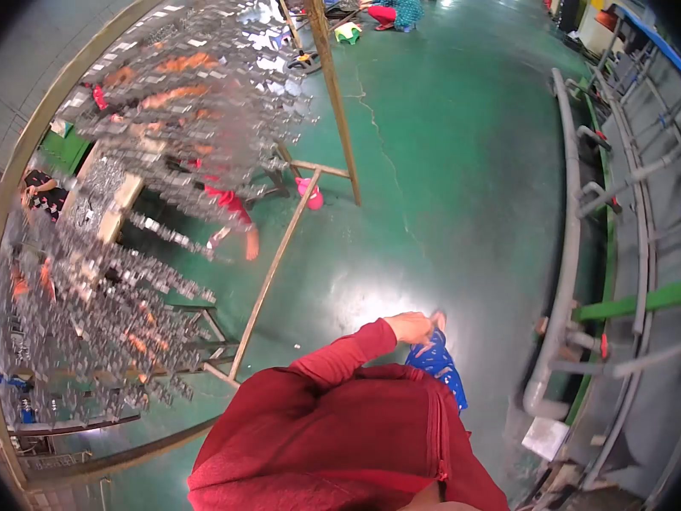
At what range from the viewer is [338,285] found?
147.1 cm

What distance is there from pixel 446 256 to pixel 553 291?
29.95 inches

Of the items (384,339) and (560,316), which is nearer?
(384,339)

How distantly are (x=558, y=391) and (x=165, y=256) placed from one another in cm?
274.9

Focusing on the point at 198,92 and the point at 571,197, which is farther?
the point at 571,197

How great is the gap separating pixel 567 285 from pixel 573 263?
14.1cm

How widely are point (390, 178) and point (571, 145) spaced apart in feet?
4.86

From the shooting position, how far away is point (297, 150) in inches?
67.32

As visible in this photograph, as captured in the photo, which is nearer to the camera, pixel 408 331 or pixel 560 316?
pixel 408 331

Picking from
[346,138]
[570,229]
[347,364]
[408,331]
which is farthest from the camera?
[570,229]

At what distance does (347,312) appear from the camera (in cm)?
140.2

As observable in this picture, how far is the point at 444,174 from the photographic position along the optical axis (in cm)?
159.7

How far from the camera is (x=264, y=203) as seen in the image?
66.02 inches

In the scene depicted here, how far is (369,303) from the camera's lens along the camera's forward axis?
1.40 metres

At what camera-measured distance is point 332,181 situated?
5.260 ft

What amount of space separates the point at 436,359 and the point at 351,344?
0.40 meters

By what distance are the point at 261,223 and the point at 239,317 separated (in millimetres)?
608

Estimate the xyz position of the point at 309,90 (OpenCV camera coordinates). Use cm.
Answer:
(-26.3, -142.9, 193.0)

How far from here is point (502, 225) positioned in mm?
1384

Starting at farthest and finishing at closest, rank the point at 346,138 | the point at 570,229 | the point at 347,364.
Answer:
the point at 570,229, the point at 346,138, the point at 347,364

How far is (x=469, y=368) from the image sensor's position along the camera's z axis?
1225 millimetres

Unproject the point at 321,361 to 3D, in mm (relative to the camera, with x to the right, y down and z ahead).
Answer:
(-29, 162, 379)

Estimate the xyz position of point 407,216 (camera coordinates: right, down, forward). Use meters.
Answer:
(0.401, -0.237, 1.518)
